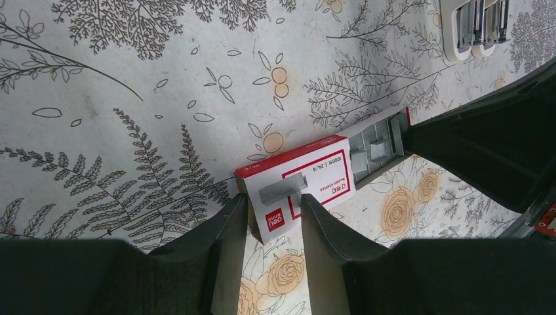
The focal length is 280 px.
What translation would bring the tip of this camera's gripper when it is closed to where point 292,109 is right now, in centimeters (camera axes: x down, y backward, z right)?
(-4.8, -1.2, 1.0)

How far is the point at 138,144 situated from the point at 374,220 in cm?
16.7

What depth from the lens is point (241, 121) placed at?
5.77 inches

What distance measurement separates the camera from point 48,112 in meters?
0.107

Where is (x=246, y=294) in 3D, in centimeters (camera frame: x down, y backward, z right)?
(7.7, -16.2, -1.9)

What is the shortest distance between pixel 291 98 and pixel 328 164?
0.043 meters

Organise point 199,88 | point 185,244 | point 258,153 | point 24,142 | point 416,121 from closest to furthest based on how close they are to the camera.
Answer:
point 185,244 < point 24,142 < point 199,88 < point 258,153 < point 416,121

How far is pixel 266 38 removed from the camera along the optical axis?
14.7 cm

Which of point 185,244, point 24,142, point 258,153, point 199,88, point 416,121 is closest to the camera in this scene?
point 185,244

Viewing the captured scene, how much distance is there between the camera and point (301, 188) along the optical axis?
0.500 ft

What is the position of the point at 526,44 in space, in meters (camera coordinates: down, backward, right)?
(-0.123, -0.296, 0.261)

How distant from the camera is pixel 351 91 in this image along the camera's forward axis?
0.182 metres

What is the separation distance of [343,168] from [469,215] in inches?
7.95

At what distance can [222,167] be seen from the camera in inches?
5.69

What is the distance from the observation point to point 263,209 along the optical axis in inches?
5.58

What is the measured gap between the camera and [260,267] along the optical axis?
0.540 ft

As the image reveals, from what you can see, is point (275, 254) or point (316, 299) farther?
point (275, 254)

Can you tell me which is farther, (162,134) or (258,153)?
(258,153)

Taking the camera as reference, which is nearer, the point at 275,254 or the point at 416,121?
the point at 275,254

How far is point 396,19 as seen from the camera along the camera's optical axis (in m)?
0.194

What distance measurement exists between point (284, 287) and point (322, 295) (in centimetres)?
10.3

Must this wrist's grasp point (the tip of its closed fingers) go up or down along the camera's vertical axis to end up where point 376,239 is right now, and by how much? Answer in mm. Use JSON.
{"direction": "down", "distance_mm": 42}

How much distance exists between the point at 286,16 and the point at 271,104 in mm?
47

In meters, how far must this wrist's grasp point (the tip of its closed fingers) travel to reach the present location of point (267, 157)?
0.022

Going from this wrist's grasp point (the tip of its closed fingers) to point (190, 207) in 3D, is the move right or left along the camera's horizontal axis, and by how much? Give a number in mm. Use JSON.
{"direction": "left", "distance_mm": 42}

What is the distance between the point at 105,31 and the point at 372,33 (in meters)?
0.153

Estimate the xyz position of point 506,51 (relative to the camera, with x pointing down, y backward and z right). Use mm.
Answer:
(-108, -277, 226)
